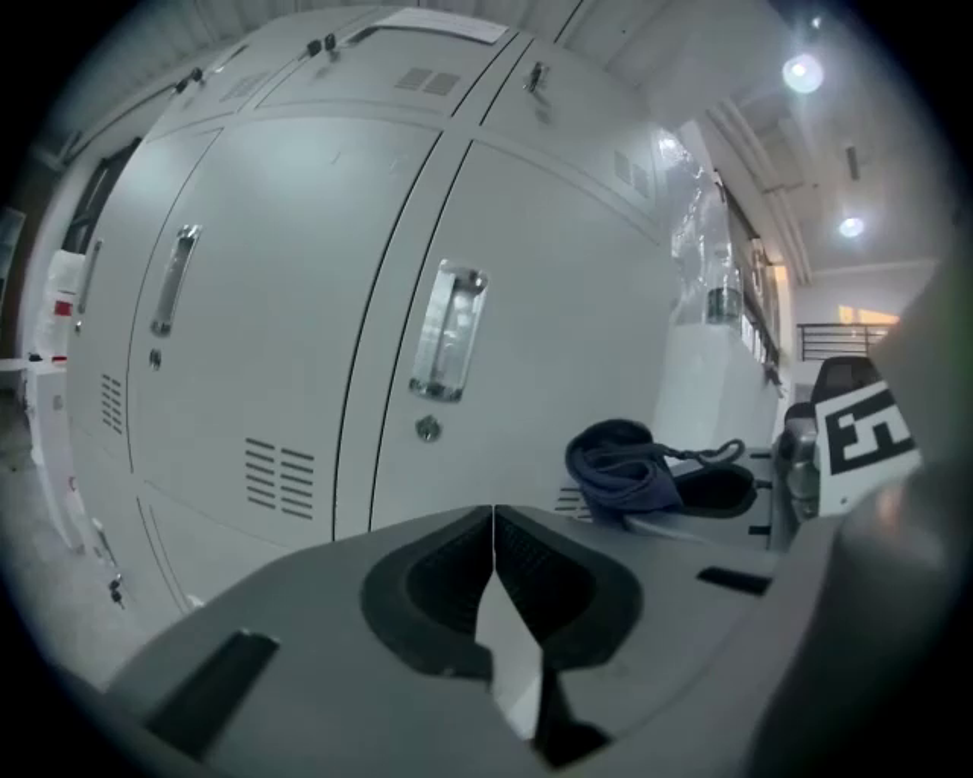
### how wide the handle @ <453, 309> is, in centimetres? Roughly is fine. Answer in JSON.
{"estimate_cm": 4}

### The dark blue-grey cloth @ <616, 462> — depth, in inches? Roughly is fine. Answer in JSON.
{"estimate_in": 6}

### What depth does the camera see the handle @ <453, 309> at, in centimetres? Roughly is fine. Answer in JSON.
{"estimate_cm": 17}

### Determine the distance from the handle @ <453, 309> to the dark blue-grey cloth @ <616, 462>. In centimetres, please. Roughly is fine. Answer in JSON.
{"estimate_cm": 17}

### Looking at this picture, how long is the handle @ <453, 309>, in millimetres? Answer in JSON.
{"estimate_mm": 110}

